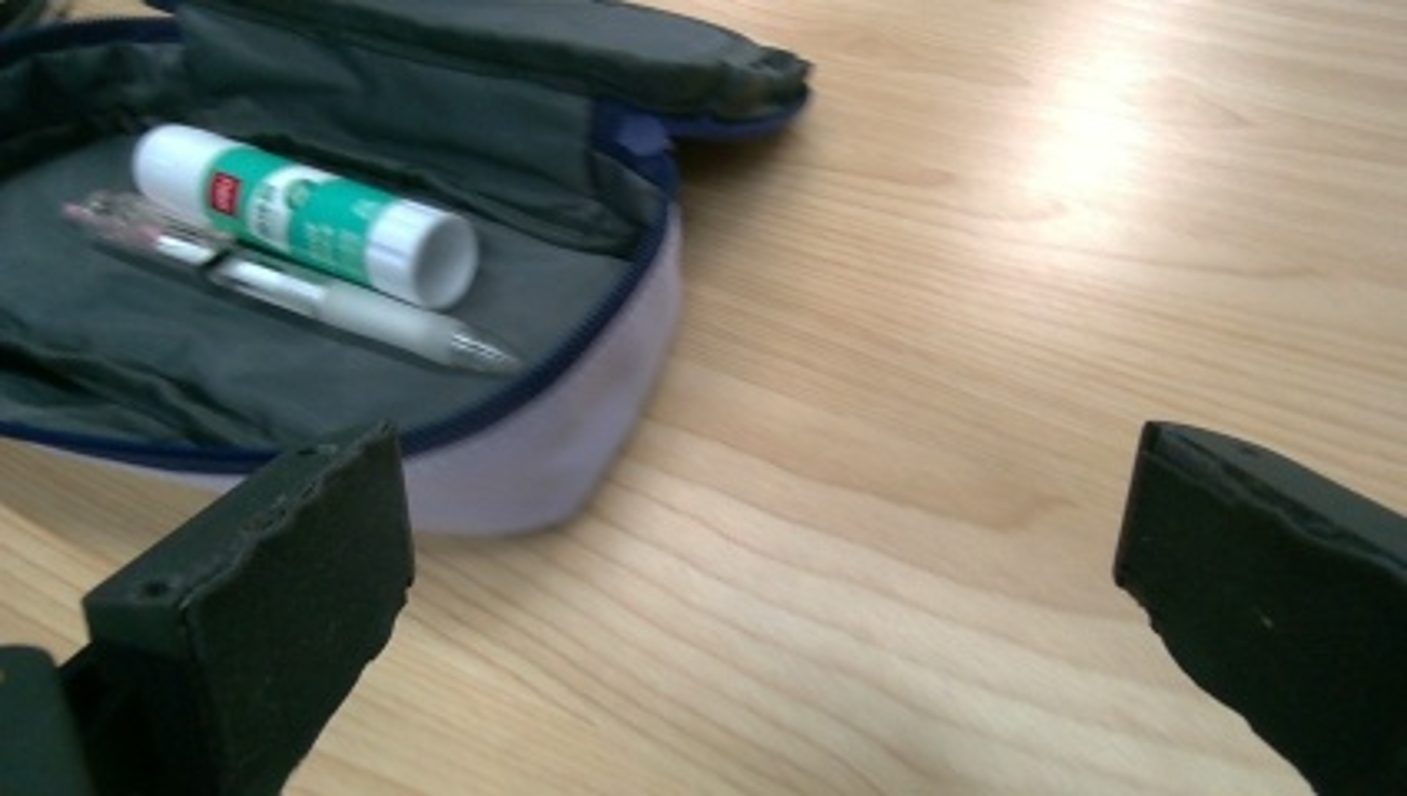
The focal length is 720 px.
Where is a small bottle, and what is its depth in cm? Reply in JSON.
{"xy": [370, 237], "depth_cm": 17.6}
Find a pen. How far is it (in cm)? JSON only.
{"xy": [124, 223], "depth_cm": 20.8}
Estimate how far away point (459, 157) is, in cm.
20.8
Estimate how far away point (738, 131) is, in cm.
18.8
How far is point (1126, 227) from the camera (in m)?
0.207
